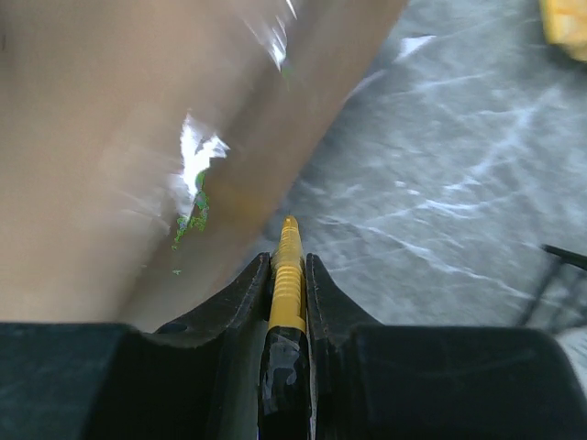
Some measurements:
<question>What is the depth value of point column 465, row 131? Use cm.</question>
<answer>Looking through the camera, point column 465, row 131 is about 24.1 cm away.</answer>
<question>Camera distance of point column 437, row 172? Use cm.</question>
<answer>The picture puts point column 437, row 172 at a depth of 24.4 cm.</answer>
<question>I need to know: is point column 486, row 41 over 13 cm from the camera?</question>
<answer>Yes.</answer>
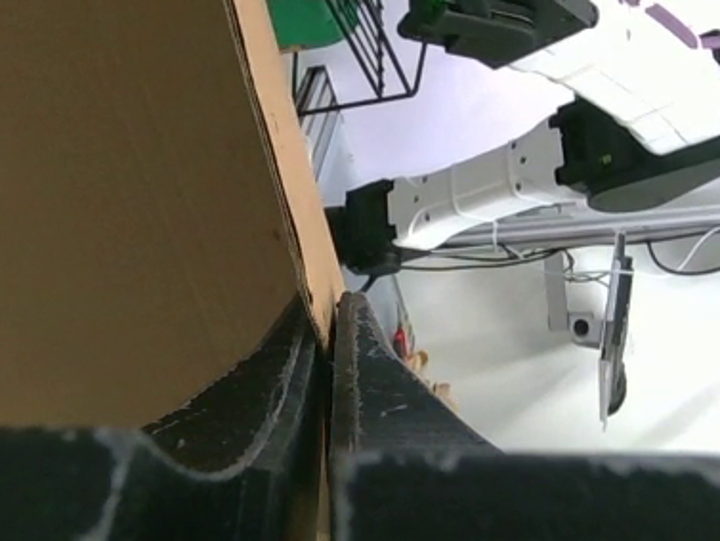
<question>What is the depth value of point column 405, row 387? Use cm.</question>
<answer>Looking through the camera, point column 405, row 387 is about 9.5 cm away.</answer>
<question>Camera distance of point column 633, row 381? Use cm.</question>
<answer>The picture puts point column 633, row 381 at a depth of 125.0 cm.</answer>
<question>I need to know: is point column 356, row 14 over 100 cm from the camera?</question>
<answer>No.</answer>
